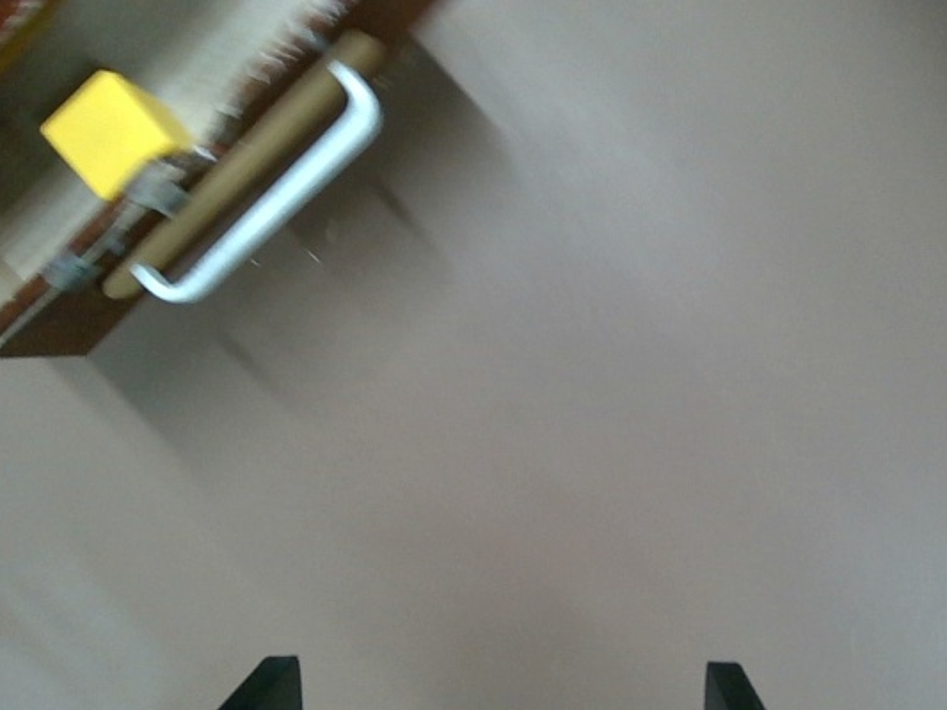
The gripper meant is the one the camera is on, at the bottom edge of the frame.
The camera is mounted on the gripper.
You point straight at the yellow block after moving 221 mm left and 194 mm up.
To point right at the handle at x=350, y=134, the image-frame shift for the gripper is up.
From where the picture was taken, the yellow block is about 358 mm away.
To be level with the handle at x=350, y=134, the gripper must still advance 236 mm.
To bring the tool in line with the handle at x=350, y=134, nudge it left.
